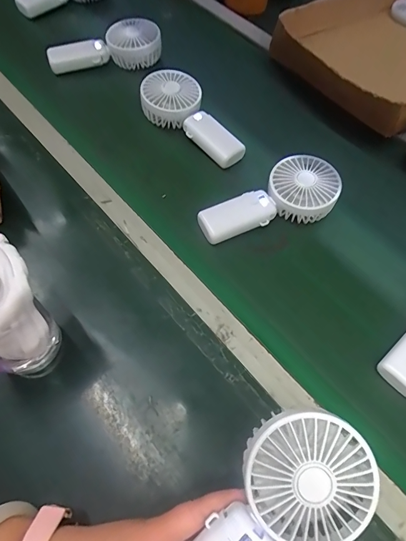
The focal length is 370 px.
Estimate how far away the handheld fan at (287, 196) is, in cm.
47.1
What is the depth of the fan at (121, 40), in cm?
62.7
